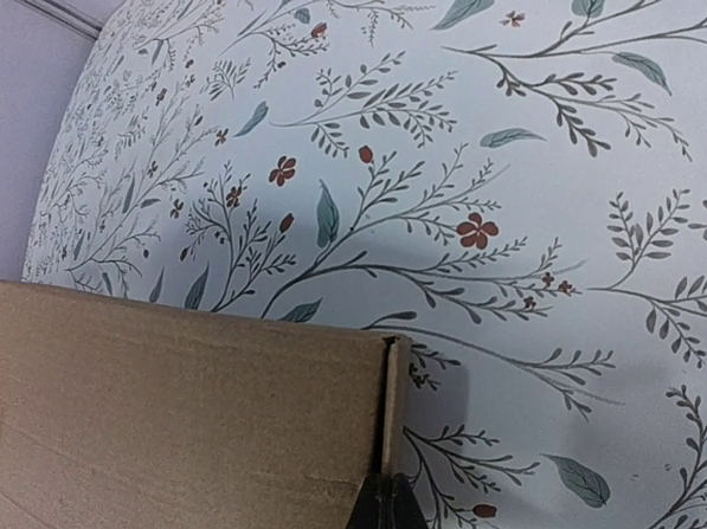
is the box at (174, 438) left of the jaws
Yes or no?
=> Yes
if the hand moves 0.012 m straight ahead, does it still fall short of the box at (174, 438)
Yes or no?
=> Yes
